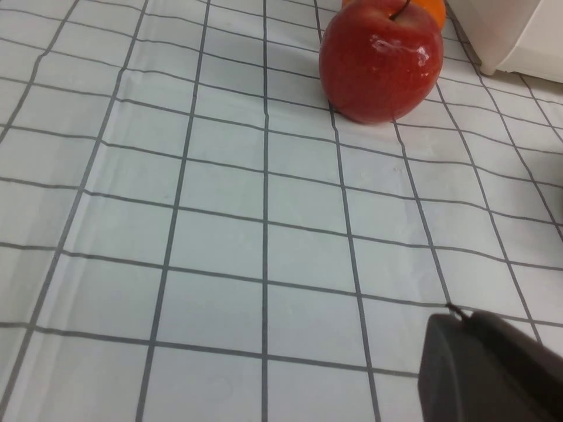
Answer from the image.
camera range to the point at (480, 97) (cm) ... 45.1
closer to viewer the point at (129, 21) vs the point at (156, 176) ... point at (156, 176)
the point at (556, 373) range from camera (cm) ... 9.4
the point at (562, 308) range from camera (cm) ... 30.0
depth reading for the point at (433, 69) (cm) ... 34.7
the point at (411, 265) distance to camera (cm) ... 29.1
